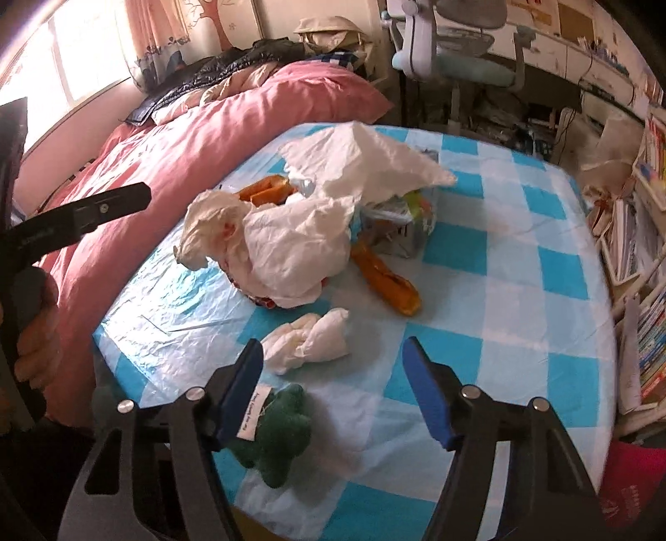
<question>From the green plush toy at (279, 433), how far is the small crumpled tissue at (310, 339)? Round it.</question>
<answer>approximately 6 centimetres</answer>
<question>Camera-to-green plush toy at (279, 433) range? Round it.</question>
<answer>approximately 11 centimetres</answer>
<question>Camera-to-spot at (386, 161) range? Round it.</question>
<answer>approximately 18 centimetres</answer>
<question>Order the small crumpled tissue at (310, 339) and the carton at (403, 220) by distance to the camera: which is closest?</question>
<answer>the small crumpled tissue</answer>
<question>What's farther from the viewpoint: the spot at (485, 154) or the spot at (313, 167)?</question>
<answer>the spot at (485, 154)</answer>
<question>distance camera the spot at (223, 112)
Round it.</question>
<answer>approximately 44 centimetres</answer>
